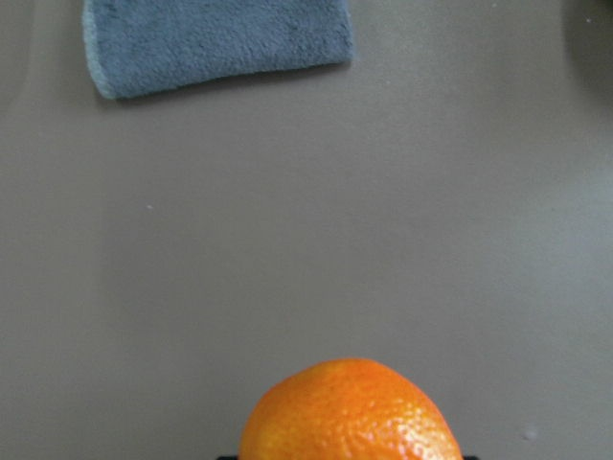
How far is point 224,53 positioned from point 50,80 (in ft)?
0.297

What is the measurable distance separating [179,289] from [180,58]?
10.7 cm

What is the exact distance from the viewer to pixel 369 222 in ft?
0.688

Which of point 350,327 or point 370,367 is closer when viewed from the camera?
point 370,367

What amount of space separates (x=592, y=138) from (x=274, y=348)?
7.14 inches

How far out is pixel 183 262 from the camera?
0.209m

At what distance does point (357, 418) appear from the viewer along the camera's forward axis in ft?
0.393

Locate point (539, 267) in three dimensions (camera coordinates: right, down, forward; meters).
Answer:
(0.108, 0.018, 0.206)

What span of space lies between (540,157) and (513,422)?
12.3 cm

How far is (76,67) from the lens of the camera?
21.9cm

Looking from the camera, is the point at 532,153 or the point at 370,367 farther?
the point at 532,153

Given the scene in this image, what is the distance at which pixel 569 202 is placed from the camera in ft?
0.686

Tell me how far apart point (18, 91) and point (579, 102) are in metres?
0.275

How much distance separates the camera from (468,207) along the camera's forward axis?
21.0cm

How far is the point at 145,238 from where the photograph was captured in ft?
0.691

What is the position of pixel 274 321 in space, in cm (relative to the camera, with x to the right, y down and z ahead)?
(-1.5, 4.3, 20.6)

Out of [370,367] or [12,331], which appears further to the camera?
[12,331]

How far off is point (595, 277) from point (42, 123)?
27.4cm

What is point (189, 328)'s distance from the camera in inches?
8.11

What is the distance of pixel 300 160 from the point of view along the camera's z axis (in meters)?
0.213

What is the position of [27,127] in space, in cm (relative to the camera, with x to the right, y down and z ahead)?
(-13.8, -4.9, 21.7)
